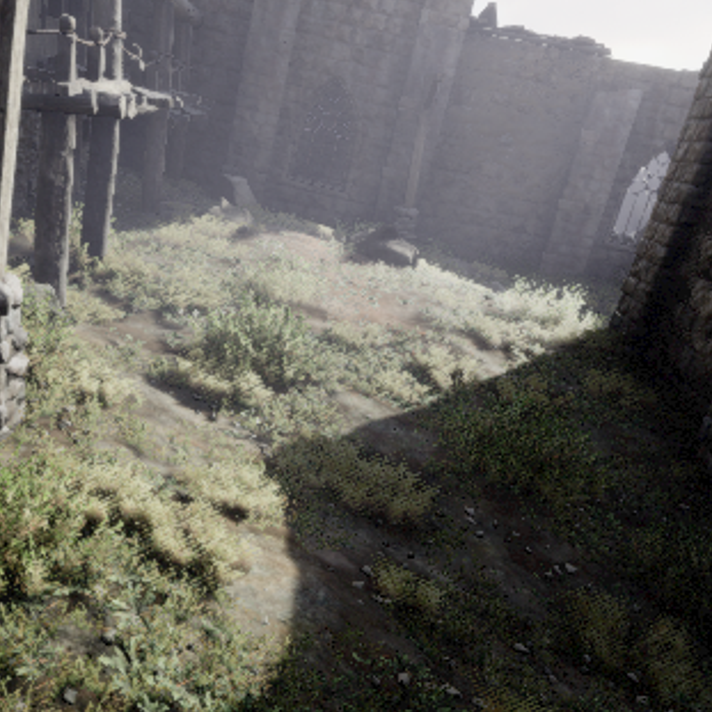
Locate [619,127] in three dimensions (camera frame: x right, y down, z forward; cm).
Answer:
(728, -657, 2264)

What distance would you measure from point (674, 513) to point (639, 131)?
1703cm

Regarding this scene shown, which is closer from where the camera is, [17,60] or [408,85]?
[17,60]

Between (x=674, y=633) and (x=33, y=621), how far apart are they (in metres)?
5.11

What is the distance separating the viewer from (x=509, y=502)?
321 inches

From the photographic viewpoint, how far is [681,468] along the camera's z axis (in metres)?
9.69

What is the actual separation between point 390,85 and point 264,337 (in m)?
14.4

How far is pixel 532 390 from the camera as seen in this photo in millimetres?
10931

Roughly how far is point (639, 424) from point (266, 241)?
756 cm

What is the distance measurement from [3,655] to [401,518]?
4.46 m

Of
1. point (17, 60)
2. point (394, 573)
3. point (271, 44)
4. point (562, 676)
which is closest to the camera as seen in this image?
point (17, 60)

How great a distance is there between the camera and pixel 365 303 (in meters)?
13.1

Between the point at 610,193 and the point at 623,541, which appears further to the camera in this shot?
the point at 610,193

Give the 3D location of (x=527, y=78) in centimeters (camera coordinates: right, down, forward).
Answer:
(471, -798, 2224)

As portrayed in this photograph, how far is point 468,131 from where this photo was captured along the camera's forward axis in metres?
22.5

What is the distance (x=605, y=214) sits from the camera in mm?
23722

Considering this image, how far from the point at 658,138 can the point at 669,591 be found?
18914 millimetres

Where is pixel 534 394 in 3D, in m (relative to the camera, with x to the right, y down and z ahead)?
(2.32, 0.52, 10.55)

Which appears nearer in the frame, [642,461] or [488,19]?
[642,461]

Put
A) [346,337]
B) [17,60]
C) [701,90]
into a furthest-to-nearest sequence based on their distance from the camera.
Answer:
[701,90] → [346,337] → [17,60]

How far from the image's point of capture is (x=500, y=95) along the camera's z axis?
2228 cm

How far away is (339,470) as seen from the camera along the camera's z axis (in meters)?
7.40

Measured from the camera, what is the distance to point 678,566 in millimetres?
7487
